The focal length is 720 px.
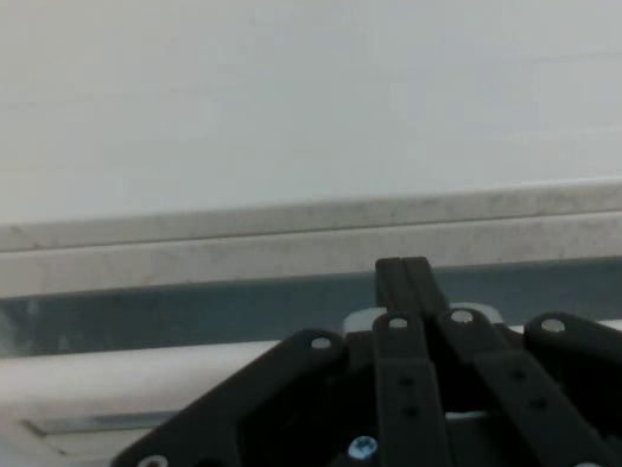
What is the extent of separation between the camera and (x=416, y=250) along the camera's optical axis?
0.25m

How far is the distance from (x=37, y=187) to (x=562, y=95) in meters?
0.18

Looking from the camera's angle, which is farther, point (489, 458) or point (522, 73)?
point (522, 73)

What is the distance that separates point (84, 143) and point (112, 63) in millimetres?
37

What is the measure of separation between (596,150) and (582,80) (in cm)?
2.9

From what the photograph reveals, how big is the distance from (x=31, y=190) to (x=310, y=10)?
4.80 inches

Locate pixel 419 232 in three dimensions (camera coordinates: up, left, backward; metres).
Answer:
(0.000, -0.037, -0.243)

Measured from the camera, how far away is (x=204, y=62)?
0.855ft

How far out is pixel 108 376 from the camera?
22.0cm

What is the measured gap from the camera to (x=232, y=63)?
260 mm

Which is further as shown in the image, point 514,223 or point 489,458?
point 514,223

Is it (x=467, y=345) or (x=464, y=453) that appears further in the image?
(x=467, y=345)

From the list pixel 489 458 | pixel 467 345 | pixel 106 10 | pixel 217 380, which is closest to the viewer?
pixel 489 458

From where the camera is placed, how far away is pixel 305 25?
0.880 feet

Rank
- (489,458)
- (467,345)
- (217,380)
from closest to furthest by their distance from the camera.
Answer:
(489,458) < (467,345) < (217,380)

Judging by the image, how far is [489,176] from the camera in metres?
0.23

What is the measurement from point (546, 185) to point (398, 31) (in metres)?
0.08

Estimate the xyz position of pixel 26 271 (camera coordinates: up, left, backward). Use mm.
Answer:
(-13, 99, -250)

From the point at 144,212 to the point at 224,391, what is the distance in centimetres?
11.5

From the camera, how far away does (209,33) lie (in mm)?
268

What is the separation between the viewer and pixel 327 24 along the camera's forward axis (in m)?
0.27

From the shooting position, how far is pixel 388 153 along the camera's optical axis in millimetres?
235

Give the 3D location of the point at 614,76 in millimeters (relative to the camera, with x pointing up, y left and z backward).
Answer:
(54, -103, -248)
